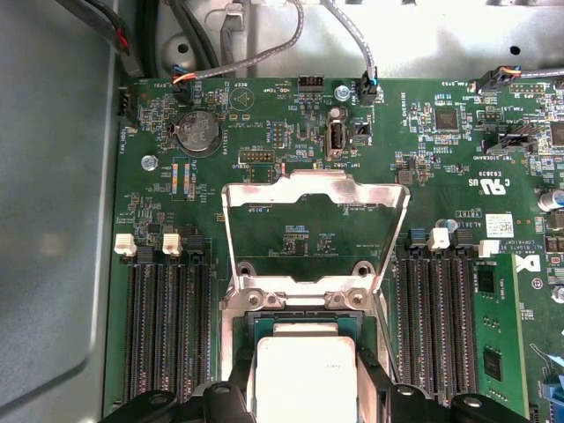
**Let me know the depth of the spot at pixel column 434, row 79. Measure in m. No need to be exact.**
~0.18 meters

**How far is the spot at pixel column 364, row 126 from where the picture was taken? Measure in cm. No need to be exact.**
~16 centimeters

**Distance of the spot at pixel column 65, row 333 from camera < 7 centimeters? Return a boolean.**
false

